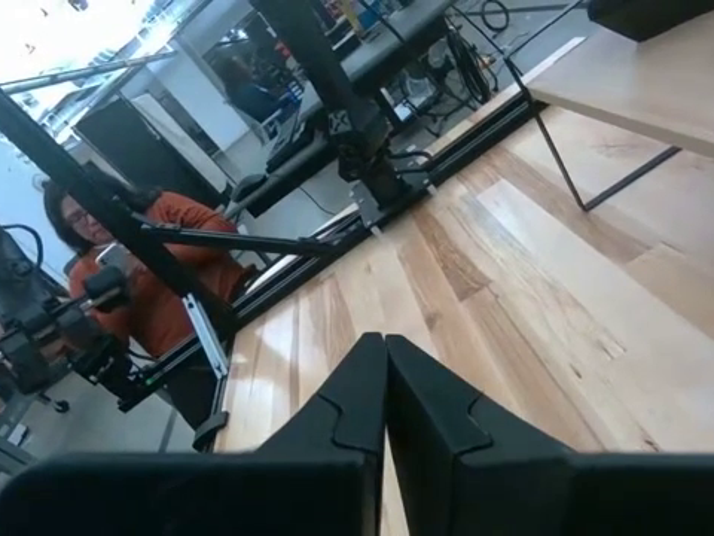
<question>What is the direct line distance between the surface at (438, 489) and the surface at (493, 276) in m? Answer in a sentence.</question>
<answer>In the real scene, the surface at (438, 489) and the surface at (493, 276) are separated by 0.461 m, point to point.</answer>
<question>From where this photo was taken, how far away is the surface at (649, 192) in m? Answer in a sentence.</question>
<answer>Looking through the camera, the surface at (649, 192) is about 0.459 m away.</answer>
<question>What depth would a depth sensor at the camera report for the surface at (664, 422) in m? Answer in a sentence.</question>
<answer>The camera is separated from the surface at (664, 422) by 0.303 m.</answer>
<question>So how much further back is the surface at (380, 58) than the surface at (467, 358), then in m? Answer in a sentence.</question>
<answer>From the viewpoint, the surface at (380, 58) is farther than the surface at (467, 358) by approximately 0.753 m.</answer>
